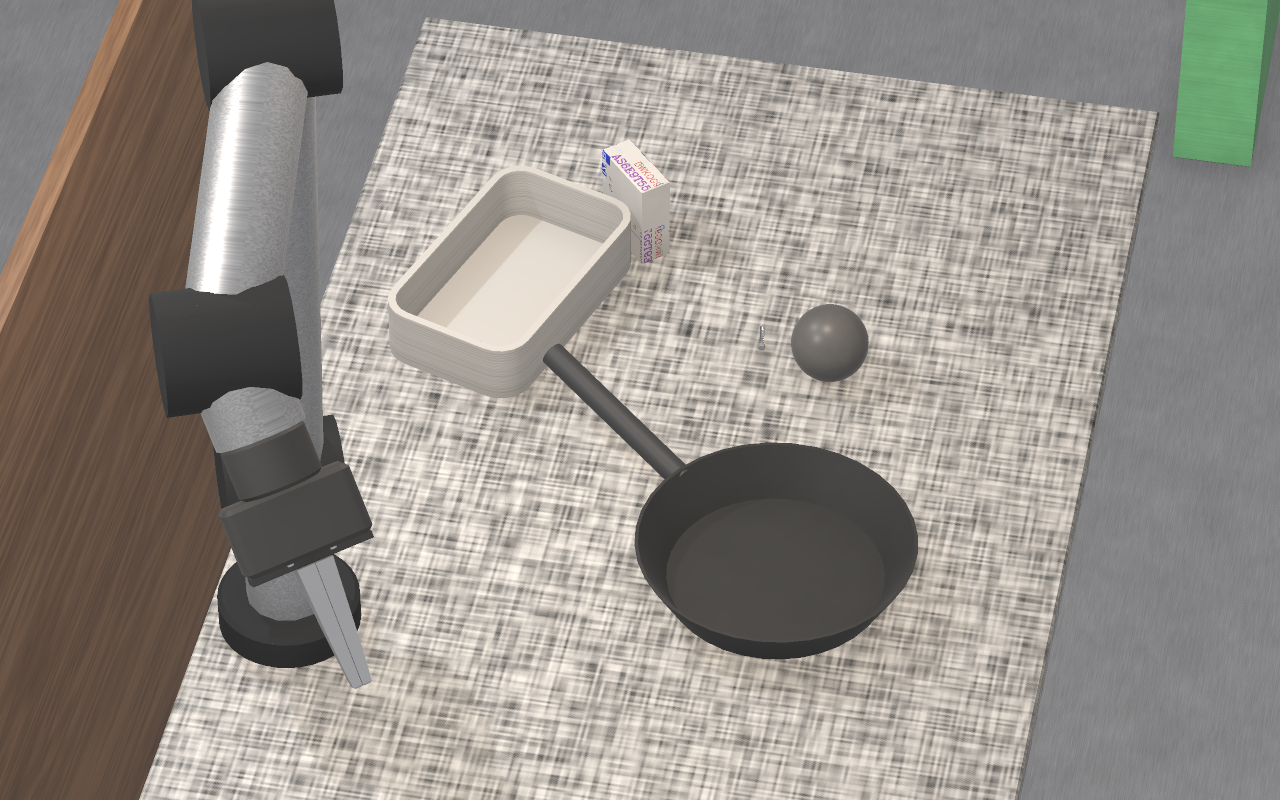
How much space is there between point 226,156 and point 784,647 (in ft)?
2.574

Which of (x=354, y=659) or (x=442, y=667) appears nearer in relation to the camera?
(x=354, y=659)

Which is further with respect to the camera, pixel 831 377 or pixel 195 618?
pixel 195 618

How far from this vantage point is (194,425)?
5237mm

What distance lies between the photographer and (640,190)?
15.961 feet

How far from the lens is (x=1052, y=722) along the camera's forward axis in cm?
553.9

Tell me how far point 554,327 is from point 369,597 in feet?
1.110

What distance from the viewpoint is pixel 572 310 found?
4831 mm

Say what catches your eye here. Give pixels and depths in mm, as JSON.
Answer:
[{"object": "pan", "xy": [762, 536], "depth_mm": 4662}, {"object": "ball", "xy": [829, 343], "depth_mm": 4761}]

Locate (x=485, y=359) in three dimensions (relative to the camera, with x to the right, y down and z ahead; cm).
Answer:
(-13.5, -3.5, 476.6)

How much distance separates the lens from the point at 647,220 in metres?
4.889

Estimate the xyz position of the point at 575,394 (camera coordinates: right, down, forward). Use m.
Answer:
(-0.057, -0.005, 4.797)

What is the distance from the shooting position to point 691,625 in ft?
14.926

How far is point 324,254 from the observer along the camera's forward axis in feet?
19.882

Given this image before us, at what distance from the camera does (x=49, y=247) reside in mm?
4611

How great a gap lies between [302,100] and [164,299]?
0.190 meters

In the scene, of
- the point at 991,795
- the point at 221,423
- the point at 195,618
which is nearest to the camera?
the point at 221,423

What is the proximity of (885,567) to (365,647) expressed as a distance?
17.64 inches
